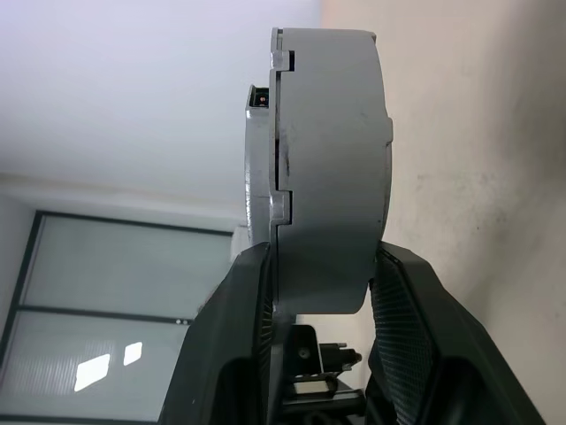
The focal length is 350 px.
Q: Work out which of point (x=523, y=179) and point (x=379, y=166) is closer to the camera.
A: point (x=379, y=166)
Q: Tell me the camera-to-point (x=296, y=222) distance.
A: around 8.5 cm
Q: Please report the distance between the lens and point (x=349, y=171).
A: around 8.3 cm
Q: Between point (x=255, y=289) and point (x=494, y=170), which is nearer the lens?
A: point (x=255, y=289)
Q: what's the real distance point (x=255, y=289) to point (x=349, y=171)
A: around 3.6 cm
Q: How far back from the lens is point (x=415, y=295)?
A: around 6.9 cm
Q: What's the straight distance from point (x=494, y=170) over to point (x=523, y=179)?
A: around 2.1 cm
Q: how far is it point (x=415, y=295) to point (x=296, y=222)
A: around 3.1 cm
